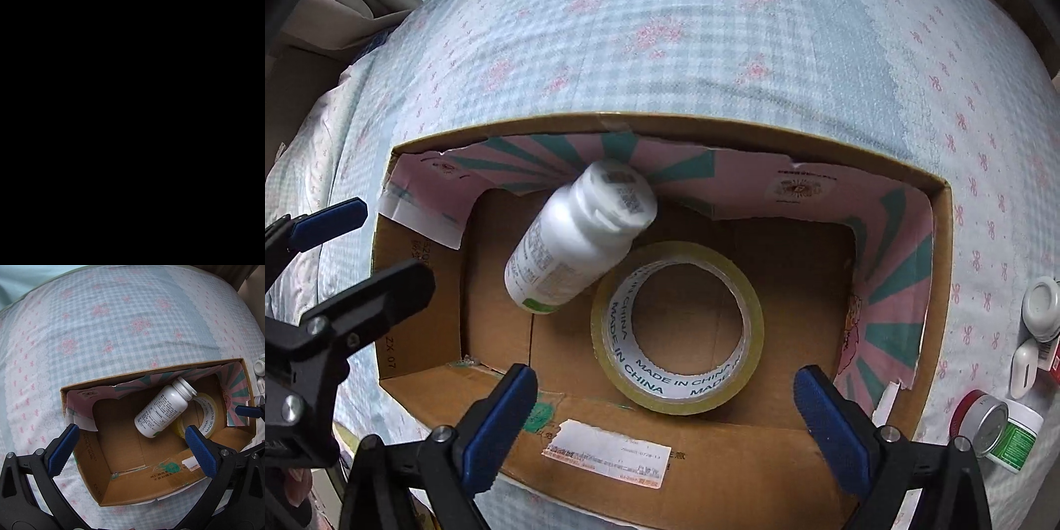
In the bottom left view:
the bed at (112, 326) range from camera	245 millimetres.
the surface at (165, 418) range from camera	178 millimetres.
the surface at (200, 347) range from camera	258 millimetres.
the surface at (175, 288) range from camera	272 millimetres.
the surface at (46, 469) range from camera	57 millimetres.
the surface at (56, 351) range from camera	232 millimetres.
